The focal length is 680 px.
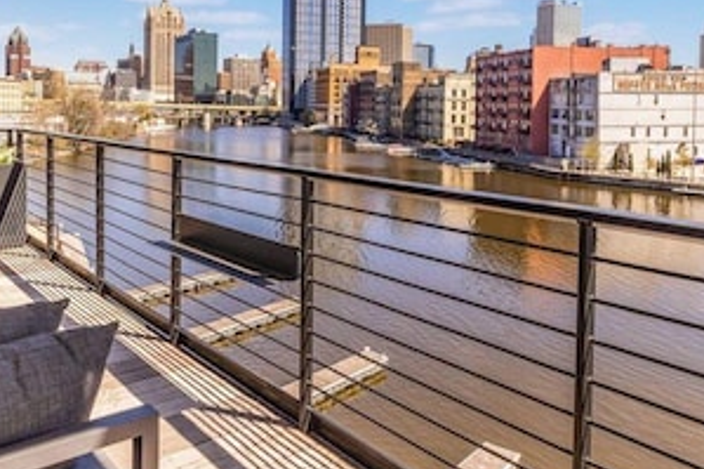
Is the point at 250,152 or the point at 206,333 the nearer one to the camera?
the point at 206,333

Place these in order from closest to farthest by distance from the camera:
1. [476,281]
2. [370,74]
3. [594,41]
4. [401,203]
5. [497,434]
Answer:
1. [497,434]
2. [476,281]
3. [401,203]
4. [594,41]
5. [370,74]

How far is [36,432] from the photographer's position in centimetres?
116

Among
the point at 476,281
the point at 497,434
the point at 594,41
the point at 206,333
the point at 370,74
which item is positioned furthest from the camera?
the point at 370,74

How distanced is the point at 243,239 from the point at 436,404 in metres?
6.78

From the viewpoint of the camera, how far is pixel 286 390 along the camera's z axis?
2.62 m

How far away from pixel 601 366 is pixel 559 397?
1780 millimetres

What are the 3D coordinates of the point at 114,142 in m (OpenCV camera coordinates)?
(-1.24, -0.49, 3.51)

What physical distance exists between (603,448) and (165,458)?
6683mm

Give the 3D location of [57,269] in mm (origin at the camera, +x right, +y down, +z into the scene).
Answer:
(-1887, 202, 4440)

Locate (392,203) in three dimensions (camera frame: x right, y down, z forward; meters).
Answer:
(1.49, -1.24, 25.20)

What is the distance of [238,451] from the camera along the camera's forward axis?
92.1 inches

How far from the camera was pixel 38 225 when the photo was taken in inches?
217

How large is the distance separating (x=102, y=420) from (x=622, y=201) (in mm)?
29598

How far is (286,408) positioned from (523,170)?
3574 cm

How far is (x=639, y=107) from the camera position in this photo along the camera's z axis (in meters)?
38.1

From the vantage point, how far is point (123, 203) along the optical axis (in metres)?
19.3

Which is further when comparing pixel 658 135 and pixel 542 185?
pixel 658 135

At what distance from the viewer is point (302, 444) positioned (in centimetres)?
240

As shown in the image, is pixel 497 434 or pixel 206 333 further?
pixel 497 434

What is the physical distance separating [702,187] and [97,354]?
3450cm

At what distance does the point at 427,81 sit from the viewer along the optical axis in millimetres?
58764

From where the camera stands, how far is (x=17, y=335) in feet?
4.50
